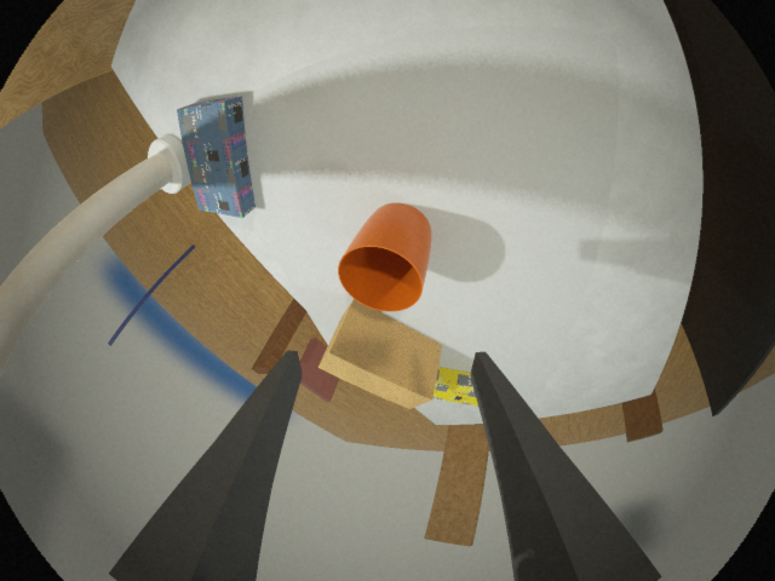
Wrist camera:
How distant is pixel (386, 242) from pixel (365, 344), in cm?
~18cm
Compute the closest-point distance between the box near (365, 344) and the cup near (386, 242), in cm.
~10cm
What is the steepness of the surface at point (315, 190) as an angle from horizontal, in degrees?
~0°
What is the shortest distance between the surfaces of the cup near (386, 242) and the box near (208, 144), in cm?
~15cm
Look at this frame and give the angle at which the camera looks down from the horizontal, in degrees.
~43°
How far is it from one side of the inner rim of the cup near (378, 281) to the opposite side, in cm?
~7cm
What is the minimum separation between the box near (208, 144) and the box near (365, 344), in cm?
~18cm
